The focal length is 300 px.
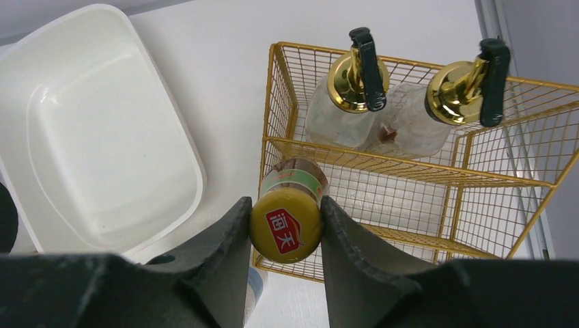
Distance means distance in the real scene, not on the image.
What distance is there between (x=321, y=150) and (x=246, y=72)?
10.41 inches

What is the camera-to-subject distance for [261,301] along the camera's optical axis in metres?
0.47

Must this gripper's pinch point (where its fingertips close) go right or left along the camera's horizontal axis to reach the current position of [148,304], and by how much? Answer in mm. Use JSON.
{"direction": "left", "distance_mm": 19}

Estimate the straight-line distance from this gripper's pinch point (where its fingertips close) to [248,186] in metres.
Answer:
0.33

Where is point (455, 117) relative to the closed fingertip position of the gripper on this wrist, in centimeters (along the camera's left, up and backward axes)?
(-9.5, 4.6, -1.7)

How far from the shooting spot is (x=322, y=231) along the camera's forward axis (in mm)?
124

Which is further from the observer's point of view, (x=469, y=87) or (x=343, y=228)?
(x=469, y=87)

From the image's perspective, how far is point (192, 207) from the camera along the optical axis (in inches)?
15.84

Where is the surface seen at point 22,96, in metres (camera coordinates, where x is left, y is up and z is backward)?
(0.449, 0.118, -0.491)

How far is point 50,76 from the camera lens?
1.635ft

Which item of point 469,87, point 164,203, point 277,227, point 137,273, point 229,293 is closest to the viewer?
point 137,273

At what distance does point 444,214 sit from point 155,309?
1.533 feet

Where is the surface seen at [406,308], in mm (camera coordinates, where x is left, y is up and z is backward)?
(-19, -24, -49)

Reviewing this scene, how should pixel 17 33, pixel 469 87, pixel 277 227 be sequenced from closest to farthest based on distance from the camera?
pixel 277 227, pixel 469 87, pixel 17 33

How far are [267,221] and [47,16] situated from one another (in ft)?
2.04

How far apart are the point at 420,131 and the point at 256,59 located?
342mm

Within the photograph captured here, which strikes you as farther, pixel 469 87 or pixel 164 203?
pixel 164 203

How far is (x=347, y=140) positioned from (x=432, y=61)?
30.9 centimetres

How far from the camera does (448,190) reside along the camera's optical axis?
43.7cm

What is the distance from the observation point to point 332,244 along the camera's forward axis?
102mm

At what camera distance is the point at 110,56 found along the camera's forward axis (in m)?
0.50

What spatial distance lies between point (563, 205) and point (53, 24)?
0.81 m

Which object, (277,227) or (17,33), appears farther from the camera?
(17,33)

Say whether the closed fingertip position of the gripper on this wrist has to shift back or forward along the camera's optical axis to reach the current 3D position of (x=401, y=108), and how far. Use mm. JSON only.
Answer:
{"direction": "forward", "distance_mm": 76}

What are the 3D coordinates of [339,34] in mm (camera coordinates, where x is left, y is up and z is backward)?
(-80, 212, -472)

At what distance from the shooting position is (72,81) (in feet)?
1.68

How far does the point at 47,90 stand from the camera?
0.51 m
